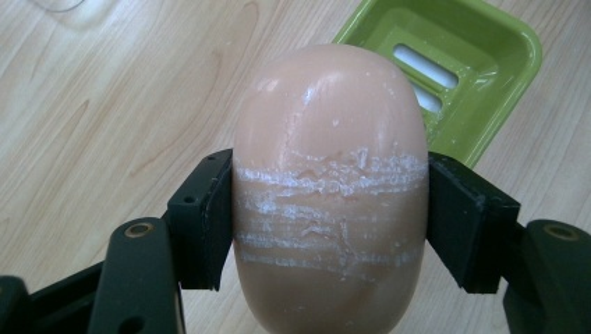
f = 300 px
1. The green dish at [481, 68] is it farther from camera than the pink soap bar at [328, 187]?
Yes.
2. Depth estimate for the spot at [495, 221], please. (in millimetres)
64 mm from the camera.
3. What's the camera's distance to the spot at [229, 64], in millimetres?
Approximately 198 mm.
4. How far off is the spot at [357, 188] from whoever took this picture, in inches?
Maybe 2.7 in.
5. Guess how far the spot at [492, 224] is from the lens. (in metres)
That's 0.064 m.
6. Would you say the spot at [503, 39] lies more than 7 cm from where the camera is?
Yes.
